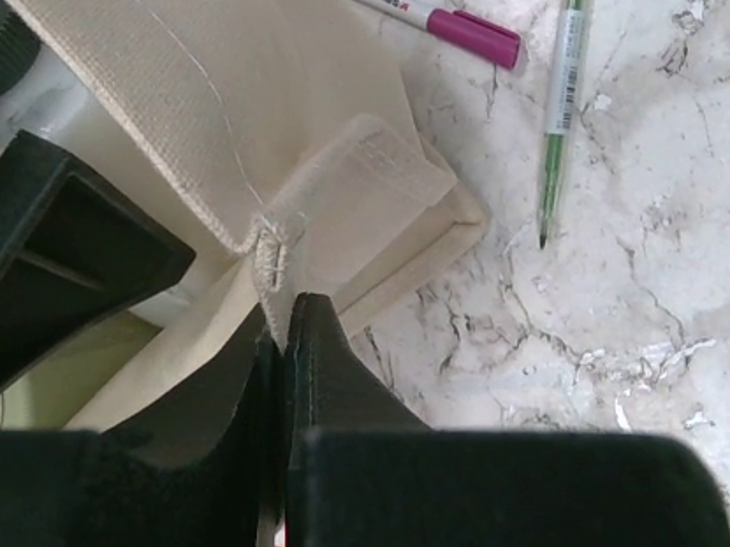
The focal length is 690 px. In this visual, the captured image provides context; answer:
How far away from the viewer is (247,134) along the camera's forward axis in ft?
0.48

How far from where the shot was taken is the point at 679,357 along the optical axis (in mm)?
270

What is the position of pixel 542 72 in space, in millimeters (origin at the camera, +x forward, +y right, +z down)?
(281, 72, -82)

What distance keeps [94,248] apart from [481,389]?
0.19 m

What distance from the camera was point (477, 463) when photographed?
1.35 inches

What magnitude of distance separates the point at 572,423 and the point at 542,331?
0.04m

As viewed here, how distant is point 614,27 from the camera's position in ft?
0.88

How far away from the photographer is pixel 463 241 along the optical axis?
297 millimetres

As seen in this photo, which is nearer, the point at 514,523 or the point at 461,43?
the point at 514,523

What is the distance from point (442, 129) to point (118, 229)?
16.5cm

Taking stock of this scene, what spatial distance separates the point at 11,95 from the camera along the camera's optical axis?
175 millimetres

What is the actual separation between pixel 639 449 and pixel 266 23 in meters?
0.16

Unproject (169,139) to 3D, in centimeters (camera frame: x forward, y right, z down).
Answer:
(12.5, -3.6, -2.5)

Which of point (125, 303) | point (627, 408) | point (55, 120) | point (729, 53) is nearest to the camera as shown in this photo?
point (55, 120)

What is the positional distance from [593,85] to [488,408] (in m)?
0.14

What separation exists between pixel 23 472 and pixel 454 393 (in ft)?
0.94

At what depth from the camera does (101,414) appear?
24.1 centimetres

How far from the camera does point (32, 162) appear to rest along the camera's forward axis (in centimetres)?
14.5

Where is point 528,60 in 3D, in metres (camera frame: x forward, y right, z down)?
(0.282, 0.067, -0.088)

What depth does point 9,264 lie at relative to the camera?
155 mm

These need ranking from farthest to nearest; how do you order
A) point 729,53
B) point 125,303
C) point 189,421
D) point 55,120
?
point 729,53, point 125,303, point 55,120, point 189,421

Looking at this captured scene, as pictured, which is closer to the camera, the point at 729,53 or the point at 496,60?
the point at 729,53
